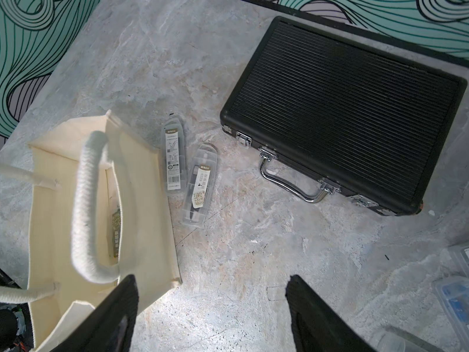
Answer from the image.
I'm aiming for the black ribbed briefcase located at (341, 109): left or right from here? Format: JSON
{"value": "right"}
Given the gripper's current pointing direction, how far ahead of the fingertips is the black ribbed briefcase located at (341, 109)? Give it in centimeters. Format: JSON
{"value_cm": 25.5}
